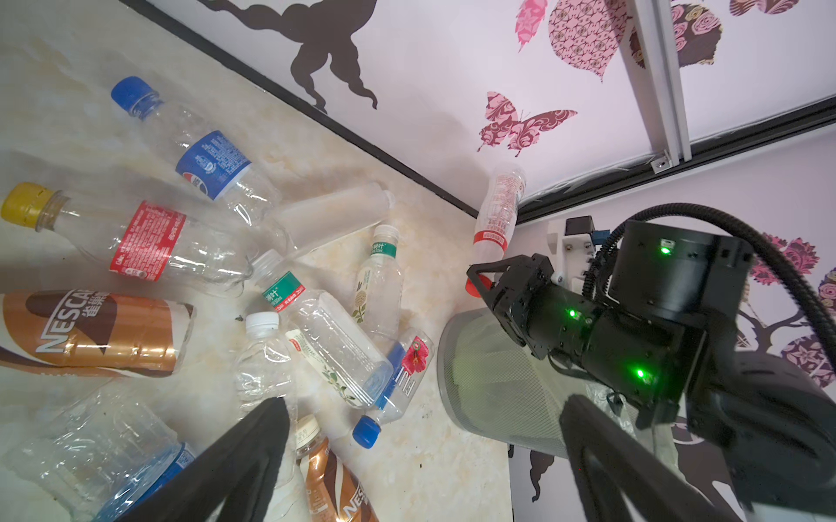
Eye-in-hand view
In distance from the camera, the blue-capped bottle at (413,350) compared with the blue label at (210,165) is farther.
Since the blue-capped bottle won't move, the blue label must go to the right in the image to meet it.
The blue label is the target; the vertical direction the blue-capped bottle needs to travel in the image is up.
